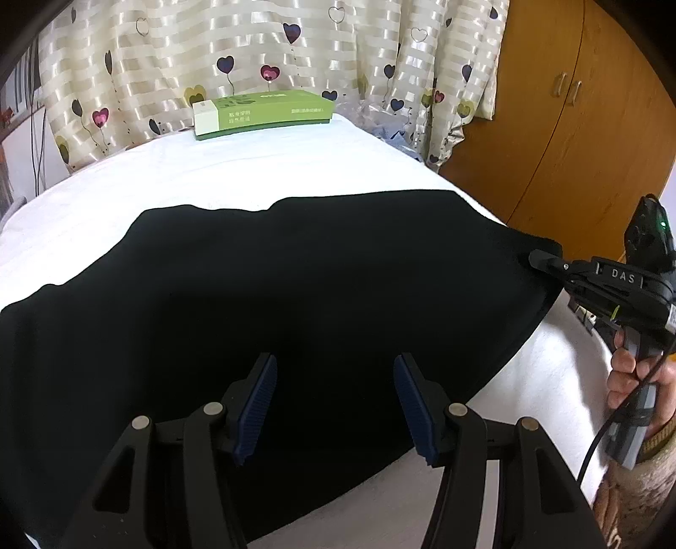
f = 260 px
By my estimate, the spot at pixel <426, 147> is 0.79 m from the camera.
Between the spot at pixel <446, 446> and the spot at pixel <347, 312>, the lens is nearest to the spot at pixel <446, 446>.
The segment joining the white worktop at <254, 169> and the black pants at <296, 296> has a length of 0.19 m.
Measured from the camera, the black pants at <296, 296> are 0.14 m away.
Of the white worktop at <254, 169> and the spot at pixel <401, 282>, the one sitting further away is the white worktop at <254, 169>.
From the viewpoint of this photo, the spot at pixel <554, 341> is 0.16 m away.
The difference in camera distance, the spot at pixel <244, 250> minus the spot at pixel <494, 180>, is -0.57 m.
